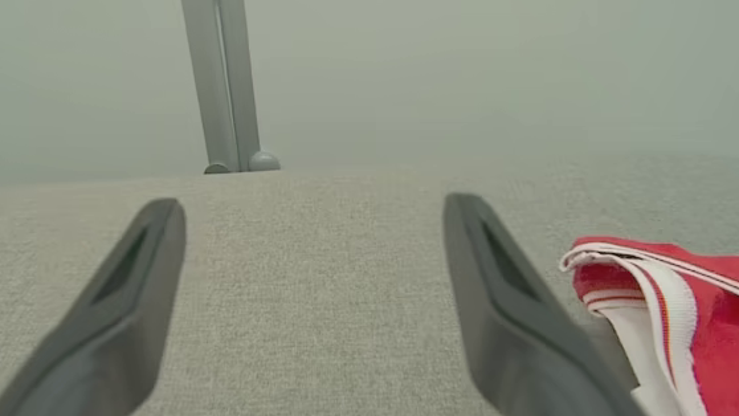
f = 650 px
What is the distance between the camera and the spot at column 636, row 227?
44.0 centimetres

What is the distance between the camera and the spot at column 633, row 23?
77.8 centimetres

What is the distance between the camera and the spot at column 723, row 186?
50.1 centimetres

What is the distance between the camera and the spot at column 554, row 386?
7.9 centimetres

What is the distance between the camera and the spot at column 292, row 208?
46.5 centimetres

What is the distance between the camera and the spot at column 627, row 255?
29.1 centimetres

